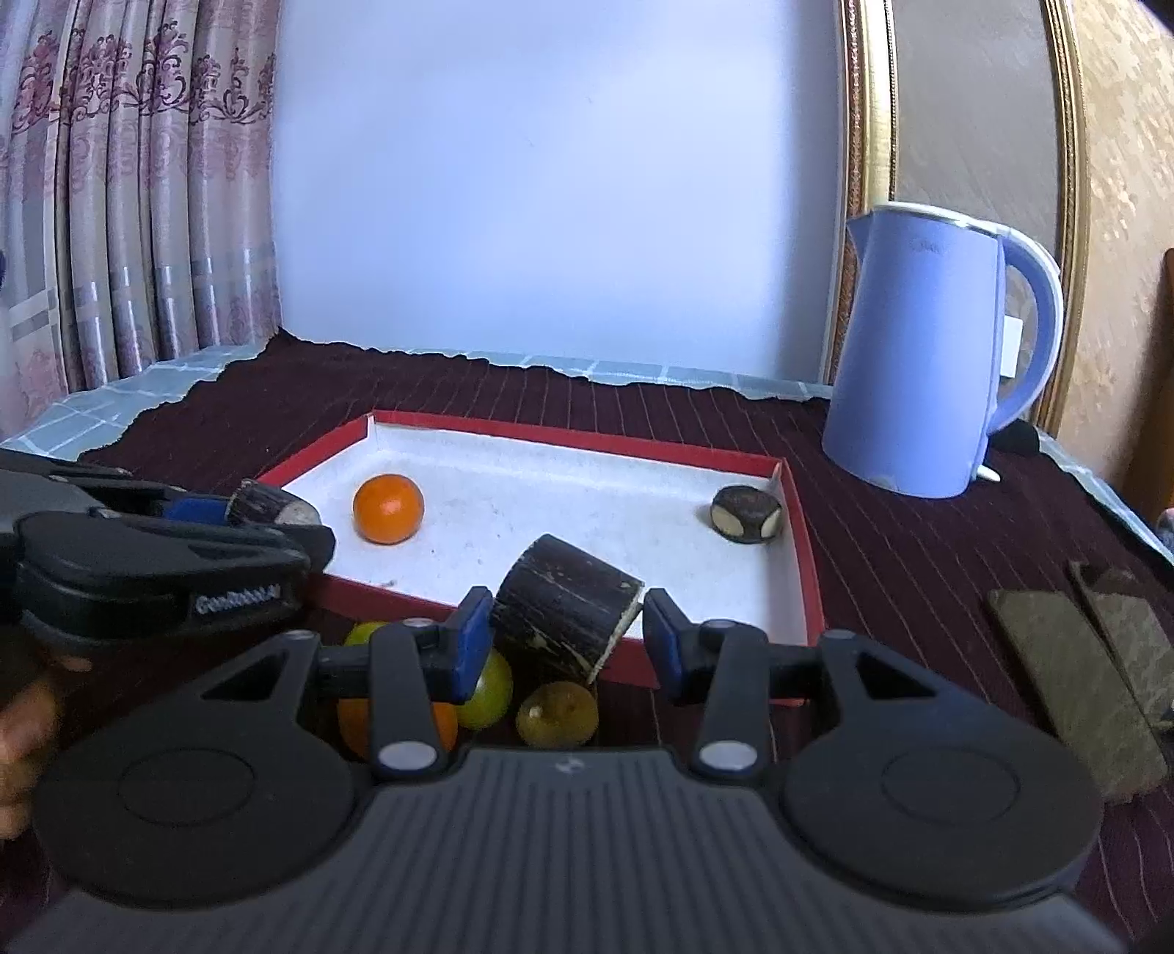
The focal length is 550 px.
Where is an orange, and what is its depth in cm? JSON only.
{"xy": [389, 505], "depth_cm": 30.2}
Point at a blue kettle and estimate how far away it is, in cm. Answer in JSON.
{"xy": [915, 409], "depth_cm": 37.2}
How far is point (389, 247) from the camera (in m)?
1.030
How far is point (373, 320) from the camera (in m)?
1.112
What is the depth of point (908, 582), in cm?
28.0
